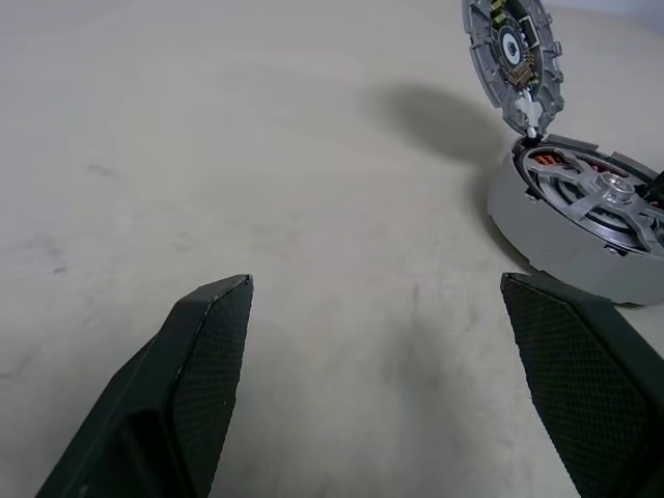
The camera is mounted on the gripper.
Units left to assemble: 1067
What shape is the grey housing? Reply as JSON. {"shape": "round"}
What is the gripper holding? The gripper isn't holding anything.
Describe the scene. Two dark, textured gripper fingers are open above a pale, slightly marked surface. At the upper right is a round grey device with its cover raised, showing a circuit board on the cover and a spoked metal part inside the body.
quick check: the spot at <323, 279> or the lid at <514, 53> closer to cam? the spot at <323, 279>
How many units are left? 1067 units
